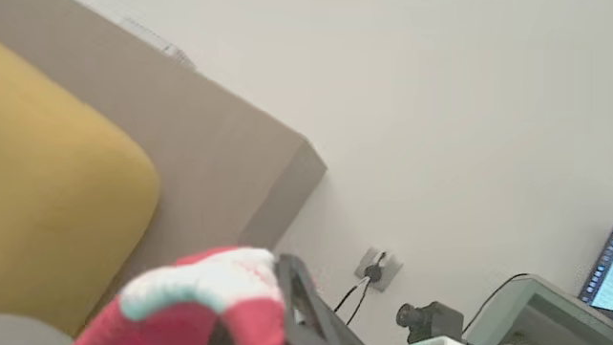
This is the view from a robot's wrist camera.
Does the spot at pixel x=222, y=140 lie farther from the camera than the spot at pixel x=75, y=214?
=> Yes.
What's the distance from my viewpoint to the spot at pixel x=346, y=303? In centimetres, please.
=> 118
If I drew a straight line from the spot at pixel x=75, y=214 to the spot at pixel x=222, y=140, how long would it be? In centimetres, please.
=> 37
